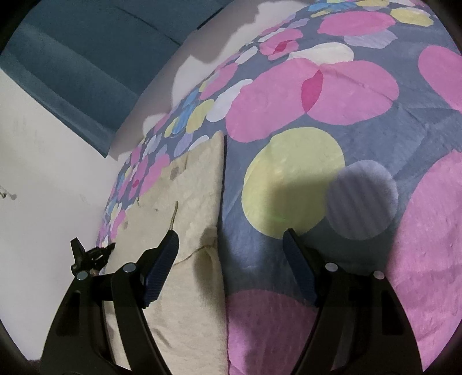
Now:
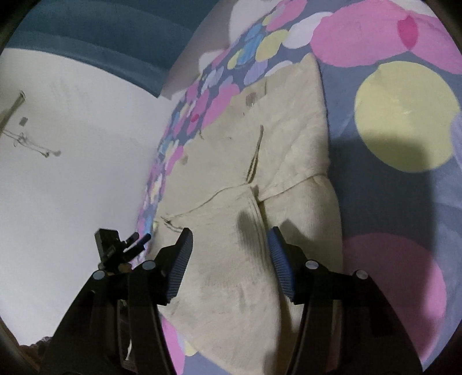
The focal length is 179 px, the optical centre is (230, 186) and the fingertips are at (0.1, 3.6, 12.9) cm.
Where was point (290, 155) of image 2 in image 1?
[189, 231]
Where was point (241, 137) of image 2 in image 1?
[163, 210]
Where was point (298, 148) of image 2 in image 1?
[194, 226]
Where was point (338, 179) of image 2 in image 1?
[223, 249]
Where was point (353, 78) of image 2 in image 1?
[248, 153]
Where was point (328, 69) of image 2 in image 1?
[233, 145]
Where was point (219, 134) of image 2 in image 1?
[150, 204]
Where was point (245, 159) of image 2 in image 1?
[163, 231]
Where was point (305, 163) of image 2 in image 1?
[197, 238]
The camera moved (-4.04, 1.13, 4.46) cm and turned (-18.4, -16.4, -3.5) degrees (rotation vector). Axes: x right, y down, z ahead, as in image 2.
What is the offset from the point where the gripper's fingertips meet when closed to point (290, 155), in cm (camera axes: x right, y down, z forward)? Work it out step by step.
Match in image 1: (189, 231)
Lens distortion: too large to triangulate
Depth ≈ 13.9 cm
Right of the camera ≈ 4.9 cm
Down from the camera ≈ -2.5 cm
From the fingertips = (right, down, depth) − fingertips = (4.9, -2.5, 13.9) − (0.1, 3.6, 12.9) = (4.8, -6.1, 1.0) cm
Would the fingertips close on that exact spot? no
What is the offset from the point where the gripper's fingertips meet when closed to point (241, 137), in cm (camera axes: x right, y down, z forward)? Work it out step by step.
Match in image 1: (163, 210)
Lens distortion: too large to triangulate
Depth ≈ 23.2 cm
Right of the camera ≈ 1.4 cm
Down from the camera ≈ -6.6 cm
From the fingertips = (right, down, depth) − fingertips = (1.4, -6.6, 23.2) − (0.1, 3.6, 12.9) = (1.3, -10.2, 10.3) cm
Would the fingertips close on that exact spot? no
